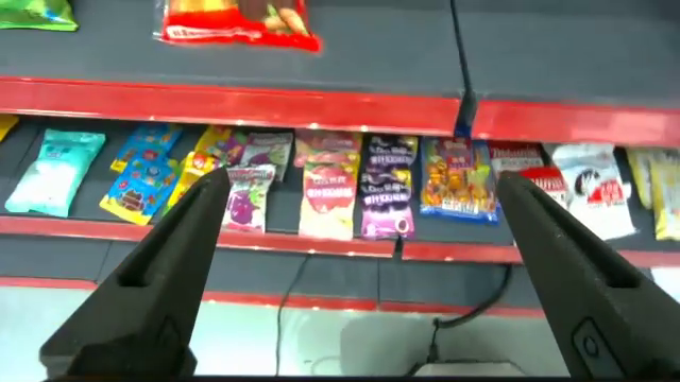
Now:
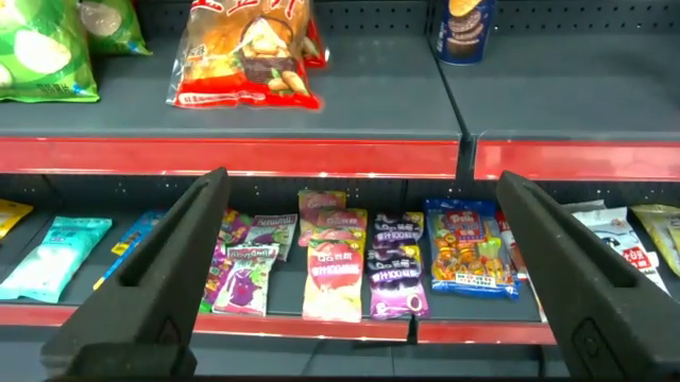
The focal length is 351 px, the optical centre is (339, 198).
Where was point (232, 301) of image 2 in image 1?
[233, 220]
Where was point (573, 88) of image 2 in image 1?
[589, 32]
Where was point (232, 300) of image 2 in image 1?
[233, 219]
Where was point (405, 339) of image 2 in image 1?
[391, 255]
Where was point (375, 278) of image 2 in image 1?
[367, 201]
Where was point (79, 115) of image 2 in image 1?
[58, 48]
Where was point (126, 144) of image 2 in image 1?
[118, 88]
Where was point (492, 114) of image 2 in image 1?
[499, 65]
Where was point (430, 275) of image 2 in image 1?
[419, 200]
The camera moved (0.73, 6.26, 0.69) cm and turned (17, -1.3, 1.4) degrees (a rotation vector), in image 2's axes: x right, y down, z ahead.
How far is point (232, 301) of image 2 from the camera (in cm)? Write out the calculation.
Same point in image 1: (233, 220)
Lens distortion: small
Without the rotation = (233, 220) rotated by (-17, 1.3, -1.4) degrees = (237, 332)
Shift in y = 332 - 301 = 31 px
Pixels from centre = 332 - 198 = 134 px
Depth = (focal length * move down - pixels from centre * move ahead) / shift = (351 * 6.26 - 134 * 0.69) / 31 = (2197.26 - 92.46) / 31 = 2104.8 / 31 = 67.9 cm
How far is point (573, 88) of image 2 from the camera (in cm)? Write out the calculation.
Same point in image 1: (589, 32)
Lens distortion: small
Without the rotation = (589, 32) rotated by (-17, 1.3, -1.4) degrees = (575, 140)
Shift in y = 140 - 88 = 52 px
Pixels from centre = 140 - 198 = -58 px
Depth = (focal length * move down - pixels from centre * move ahead) / shift = (351 * 6.26 - (-58) * 0.69) / 52 = (2197.26 - (-40.02)) / 52 = 2237.28 / 52 = 43.0 cm
